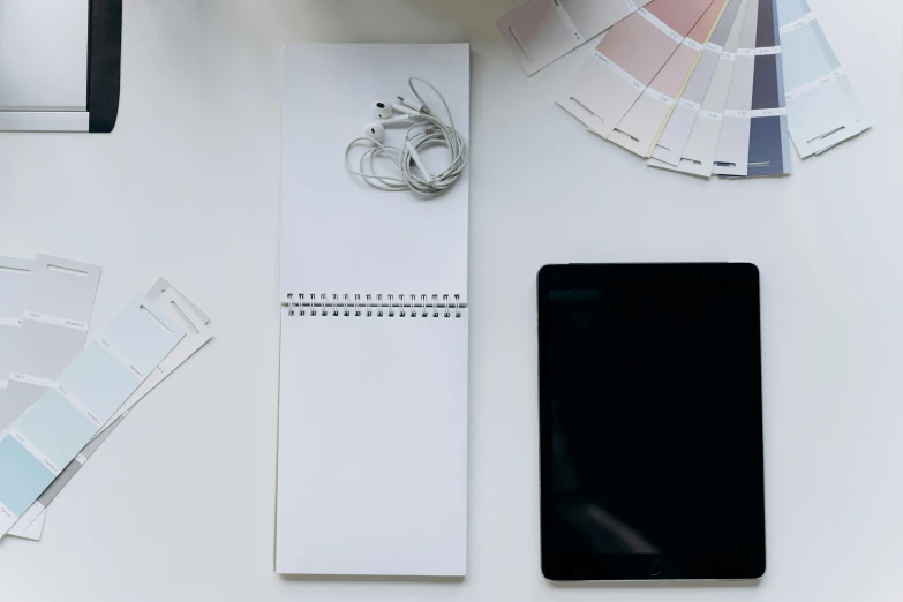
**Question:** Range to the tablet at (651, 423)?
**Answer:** 23.1 inches

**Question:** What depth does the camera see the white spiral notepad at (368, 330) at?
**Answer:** 23.4 inches

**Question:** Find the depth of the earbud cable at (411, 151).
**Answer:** 22.9 inches

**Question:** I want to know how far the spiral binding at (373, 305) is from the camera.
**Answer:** 23.4 inches

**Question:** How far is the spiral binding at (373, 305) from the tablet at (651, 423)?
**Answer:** 9.2 inches

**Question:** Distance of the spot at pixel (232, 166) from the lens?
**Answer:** 23.9 inches

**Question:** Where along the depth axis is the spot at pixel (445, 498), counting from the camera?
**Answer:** 23.1 inches

